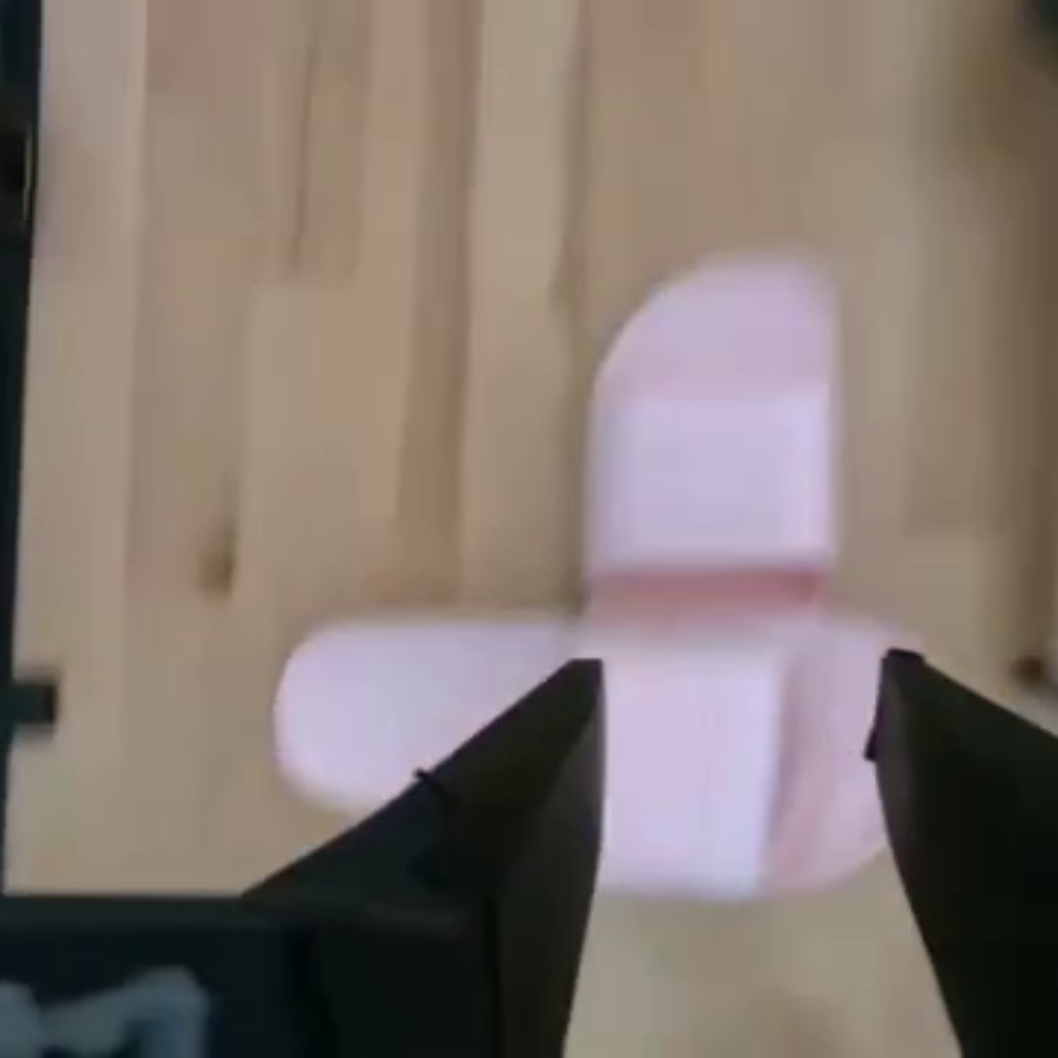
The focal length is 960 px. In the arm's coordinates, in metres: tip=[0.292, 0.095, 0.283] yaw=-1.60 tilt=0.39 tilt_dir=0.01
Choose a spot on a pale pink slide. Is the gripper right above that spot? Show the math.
Pale pink slide: at (742, 665)
Where the gripper would land: (683, 602)
Offset right in the image ≈ 0.020 m
Offset up in the image ≈ -0.019 m
Image right, in the arm's axes = (cos(yaw), sin(yaw)) = (cos(-1.60), sin(-1.60)) = (-0.029, -1.000)
Image up, in the arm's axes = (-sin(yaw), cos(yaw)) = (1.000, -0.029)
Move = offset right * image right + offset up * image up = 0.020 * (-0.029, -1.000) + (-0.019) * (1.000, -0.029) = (-0.020, -0.019) m
New position = tip + move = (0.292, 0.095) + (-0.020, -0.019) = (0.272, 0.076) m
Length of the move = sqrt((-0.020)^2 + (-0.019)^2) = 0.028 m
Lined up (within 0.02 m)? 0.028 >= 0.02, so no
